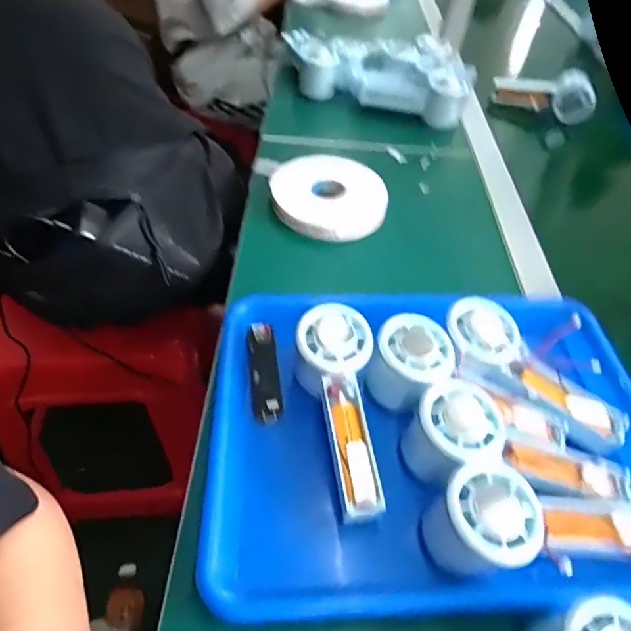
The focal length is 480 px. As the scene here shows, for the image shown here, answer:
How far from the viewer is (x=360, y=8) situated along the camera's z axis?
104.3 cm

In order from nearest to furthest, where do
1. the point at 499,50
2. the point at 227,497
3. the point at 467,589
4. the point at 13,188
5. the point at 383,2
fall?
the point at 467,589 → the point at 227,497 → the point at 13,188 → the point at 383,2 → the point at 499,50

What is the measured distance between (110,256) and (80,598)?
30.3cm

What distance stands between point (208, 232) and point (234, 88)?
0.891 m

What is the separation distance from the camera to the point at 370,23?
1.075 m

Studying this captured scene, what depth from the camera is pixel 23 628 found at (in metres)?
0.244

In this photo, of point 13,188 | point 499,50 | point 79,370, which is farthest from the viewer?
point 499,50

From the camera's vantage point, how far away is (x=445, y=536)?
12.32 inches

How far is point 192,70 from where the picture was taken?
1253mm

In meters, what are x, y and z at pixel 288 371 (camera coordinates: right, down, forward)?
(-0.023, 0.048, 0.408)

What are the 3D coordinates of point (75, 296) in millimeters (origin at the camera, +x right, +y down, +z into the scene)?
(-252, -20, 505)

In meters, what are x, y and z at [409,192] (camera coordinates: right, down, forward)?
(0.132, -0.173, 0.675)

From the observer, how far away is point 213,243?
1.697 feet

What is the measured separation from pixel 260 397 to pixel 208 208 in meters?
0.224

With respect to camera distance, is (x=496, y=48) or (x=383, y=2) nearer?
(x=383, y=2)

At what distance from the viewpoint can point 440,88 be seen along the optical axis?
703 millimetres

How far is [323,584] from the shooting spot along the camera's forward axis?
29.5 cm

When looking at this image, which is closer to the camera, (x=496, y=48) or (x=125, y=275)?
(x=125, y=275)

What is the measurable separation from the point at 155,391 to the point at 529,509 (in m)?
0.538

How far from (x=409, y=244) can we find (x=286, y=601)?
1.694 ft

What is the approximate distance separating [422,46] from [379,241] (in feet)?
1.157

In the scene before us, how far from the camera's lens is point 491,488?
0.959ft

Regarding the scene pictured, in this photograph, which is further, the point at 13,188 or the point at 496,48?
the point at 496,48
